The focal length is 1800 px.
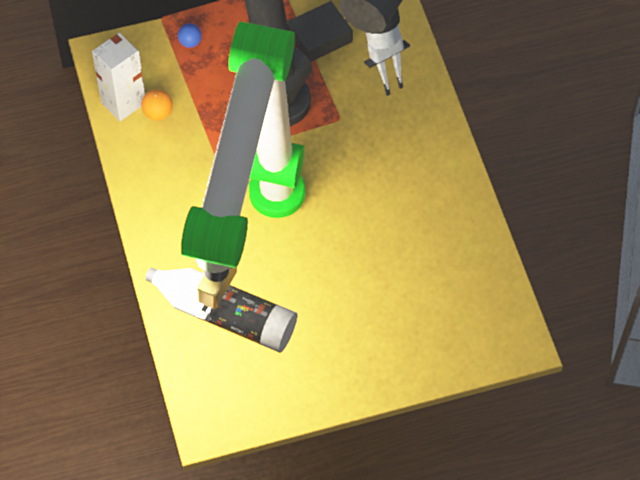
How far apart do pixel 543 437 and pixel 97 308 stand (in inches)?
46.53

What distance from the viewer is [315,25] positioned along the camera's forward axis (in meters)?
4.26

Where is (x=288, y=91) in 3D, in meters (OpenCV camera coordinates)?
(-0.071, -0.335, 4.066)

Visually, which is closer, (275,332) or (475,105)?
(275,332)

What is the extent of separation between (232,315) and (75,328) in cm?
116.6

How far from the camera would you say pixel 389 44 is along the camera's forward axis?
3793 millimetres

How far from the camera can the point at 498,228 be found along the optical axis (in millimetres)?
4050

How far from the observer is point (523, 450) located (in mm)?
4449

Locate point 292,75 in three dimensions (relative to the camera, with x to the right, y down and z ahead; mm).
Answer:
(-62, -372, 4073)

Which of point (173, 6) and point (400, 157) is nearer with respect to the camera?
point (400, 157)

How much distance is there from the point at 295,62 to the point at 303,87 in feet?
0.38

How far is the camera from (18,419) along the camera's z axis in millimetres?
4480

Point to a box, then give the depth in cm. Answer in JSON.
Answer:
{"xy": [320, 31], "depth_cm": 425.1}

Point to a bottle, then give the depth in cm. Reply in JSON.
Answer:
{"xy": [230, 309], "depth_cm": 353.4}

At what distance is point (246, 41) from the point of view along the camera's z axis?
3.42 m

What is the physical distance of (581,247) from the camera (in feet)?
15.52

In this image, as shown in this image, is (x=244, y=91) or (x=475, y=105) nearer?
(x=244, y=91)

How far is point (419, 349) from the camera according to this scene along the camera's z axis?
3900 mm

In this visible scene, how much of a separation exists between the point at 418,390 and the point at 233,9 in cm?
108.8
